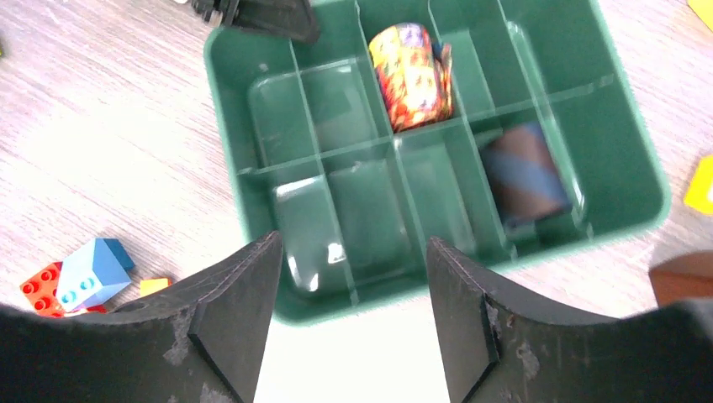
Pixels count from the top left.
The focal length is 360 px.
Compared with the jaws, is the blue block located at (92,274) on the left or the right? Left.
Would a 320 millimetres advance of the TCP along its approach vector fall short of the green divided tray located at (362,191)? No.
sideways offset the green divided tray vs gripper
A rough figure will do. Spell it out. Right six millimetres.
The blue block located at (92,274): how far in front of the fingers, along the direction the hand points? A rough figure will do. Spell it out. Forty-nine millimetres.
